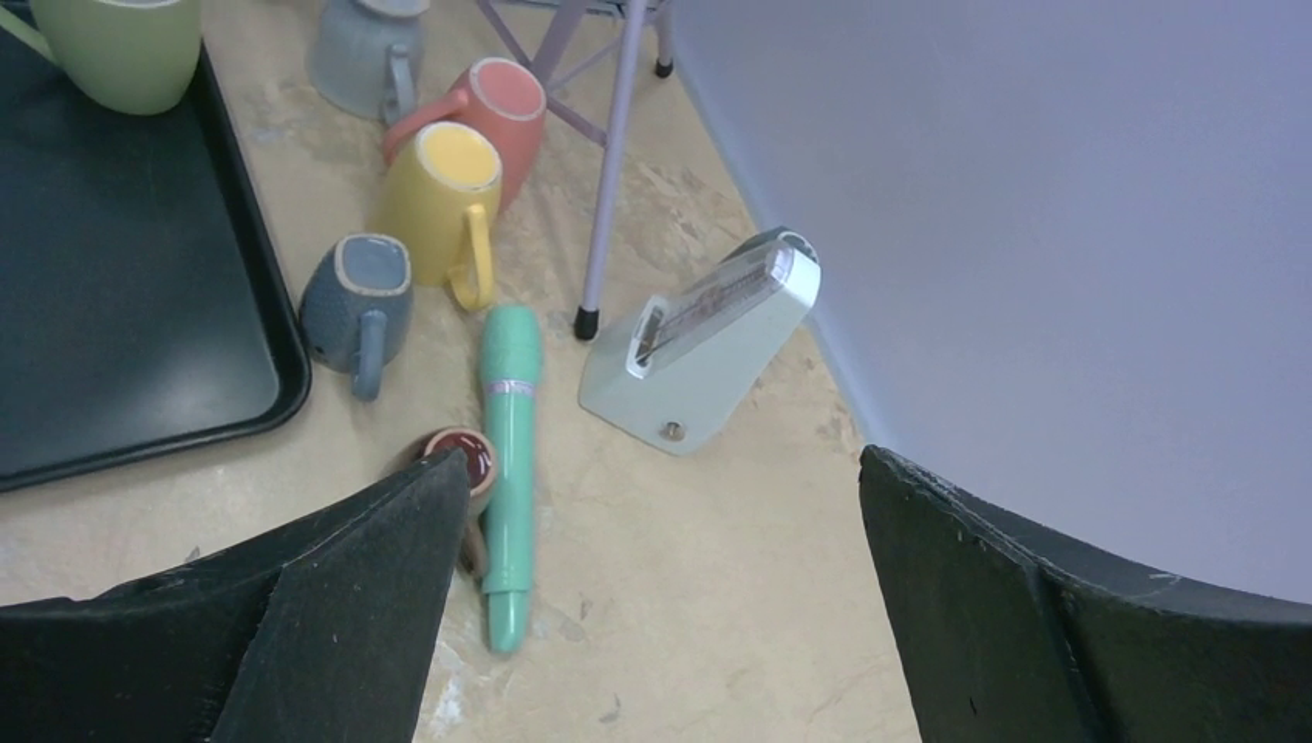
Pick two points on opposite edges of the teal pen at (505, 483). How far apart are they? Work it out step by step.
True size ≈ 23.2 cm
Endpoints: (499, 652), (513, 306)
Apparent size = √((513 - 499)² + (652 - 306)²) = 346 px
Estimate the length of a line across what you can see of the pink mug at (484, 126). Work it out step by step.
True size ≈ 8.1 cm
Endpoints: (429, 104), (538, 148)
Apparent size = √((538 - 429)² + (148 - 104)²) = 118 px
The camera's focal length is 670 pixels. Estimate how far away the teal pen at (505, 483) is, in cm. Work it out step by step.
Distance from the camera = focal length · true size / apparent size = 670 · 23.2 / 346 = 44.9 cm
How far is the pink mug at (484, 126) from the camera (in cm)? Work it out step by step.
Distance from the camera = focal length · true size / apparent size = 670 · 8.1 / 118 = 46.0 cm
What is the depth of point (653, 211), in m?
0.66
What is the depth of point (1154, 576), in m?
0.08
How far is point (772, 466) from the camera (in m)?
0.61
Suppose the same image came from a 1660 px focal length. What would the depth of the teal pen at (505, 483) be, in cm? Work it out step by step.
Distance from the camera = focal length · true size / apparent size = 1660 · 23.2 / 346 = 111.3 cm
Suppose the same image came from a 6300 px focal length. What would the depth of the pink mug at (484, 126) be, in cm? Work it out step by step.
Distance from the camera = focal length · true size / apparent size = 6300 · 8.1 / 118 = 432.5 cm
